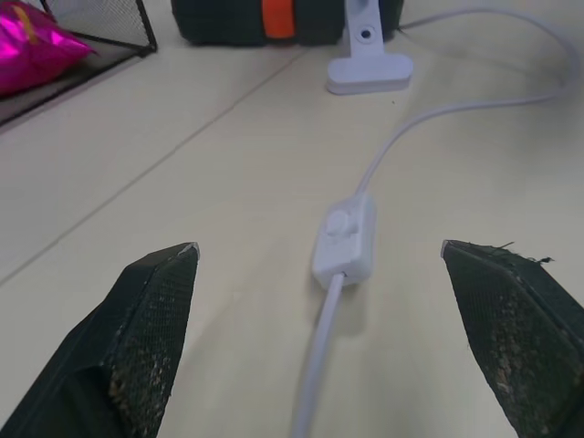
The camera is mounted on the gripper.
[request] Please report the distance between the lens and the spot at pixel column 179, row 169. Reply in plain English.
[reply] The camera is separated from the spot at pixel column 179, row 169 by 10.2 inches.
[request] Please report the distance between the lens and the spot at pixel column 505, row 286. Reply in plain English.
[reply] The camera is separated from the spot at pixel column 505, row 286 by 2.9 inches.
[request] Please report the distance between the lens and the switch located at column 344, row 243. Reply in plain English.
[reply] The camera is separated from the switch located at column 344, row 243 by 6.4 inches.
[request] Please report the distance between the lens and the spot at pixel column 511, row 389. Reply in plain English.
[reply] The camera is separated from the spot at pixel column 511, row 389 by 2.8 inches.
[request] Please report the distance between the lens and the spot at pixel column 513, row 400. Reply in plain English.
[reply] The camera is separated from the spot at pixel column 513, row 400 by 2.8 inches.
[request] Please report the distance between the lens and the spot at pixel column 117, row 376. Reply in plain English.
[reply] The camera is separated from the spot at pixel column 117, row 376 by 2.3 inches.
